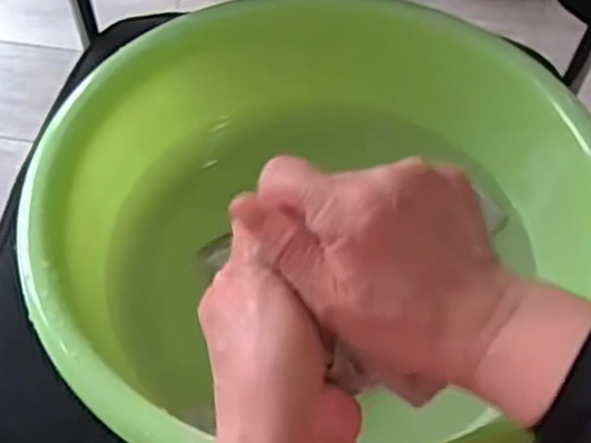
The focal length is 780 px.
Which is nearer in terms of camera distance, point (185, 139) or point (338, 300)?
point (338, 300)

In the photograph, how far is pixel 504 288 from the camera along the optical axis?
12.11 inches

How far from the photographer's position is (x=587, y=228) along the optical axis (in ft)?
1.508

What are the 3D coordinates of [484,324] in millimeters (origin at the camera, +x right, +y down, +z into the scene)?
(70, 38, 296)

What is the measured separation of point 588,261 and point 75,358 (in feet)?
0.932

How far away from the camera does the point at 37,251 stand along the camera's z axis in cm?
42.2

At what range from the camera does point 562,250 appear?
1.573ft

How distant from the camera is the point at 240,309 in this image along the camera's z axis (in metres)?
0.316

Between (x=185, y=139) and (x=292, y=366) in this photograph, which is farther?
(x=185, y=139)

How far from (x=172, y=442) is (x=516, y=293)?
0.566 feet

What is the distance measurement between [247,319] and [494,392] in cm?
9.7

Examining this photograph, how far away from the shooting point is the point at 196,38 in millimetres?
518

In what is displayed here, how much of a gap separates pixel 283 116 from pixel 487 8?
0.908m

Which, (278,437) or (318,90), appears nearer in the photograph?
(278,437)

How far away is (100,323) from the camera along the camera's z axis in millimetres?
453

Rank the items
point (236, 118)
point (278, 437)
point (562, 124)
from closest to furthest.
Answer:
point (278, 437), point (562, 124), point (236, 118)

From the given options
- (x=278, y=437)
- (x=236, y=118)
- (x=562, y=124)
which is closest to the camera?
(x=278, y=437)

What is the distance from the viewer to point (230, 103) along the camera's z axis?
1.772 feet

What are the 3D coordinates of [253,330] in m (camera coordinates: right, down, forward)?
(-0.016, 0.043, 0.306)

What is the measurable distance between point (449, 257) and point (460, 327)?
0.026m

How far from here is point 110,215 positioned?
0.511 meters

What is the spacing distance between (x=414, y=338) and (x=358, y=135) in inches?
11.26

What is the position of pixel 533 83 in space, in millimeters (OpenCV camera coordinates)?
(151, -88, 499)
